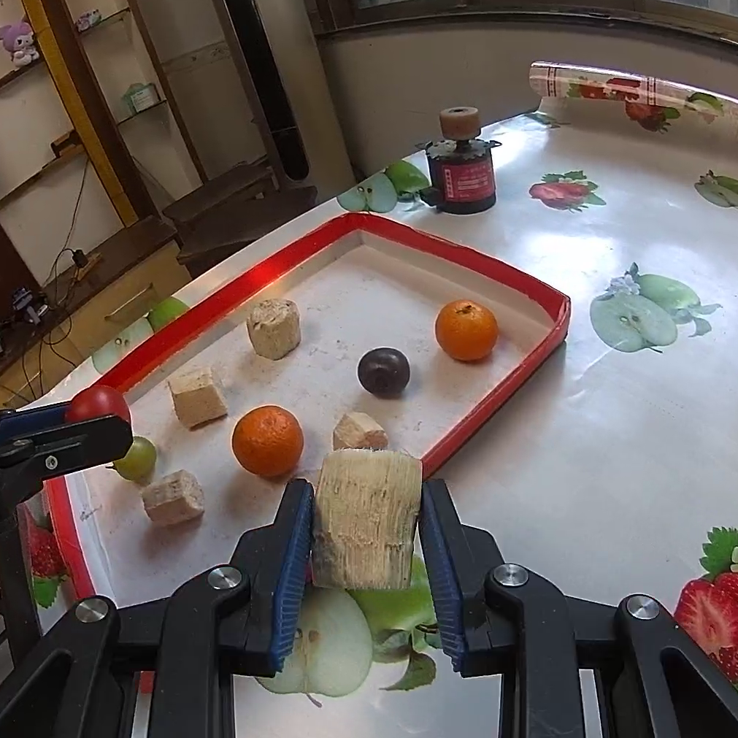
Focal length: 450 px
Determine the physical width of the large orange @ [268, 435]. 1.4 inches
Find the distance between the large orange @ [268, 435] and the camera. 8.4 inches
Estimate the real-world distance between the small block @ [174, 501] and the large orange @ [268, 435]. 2.4 inches
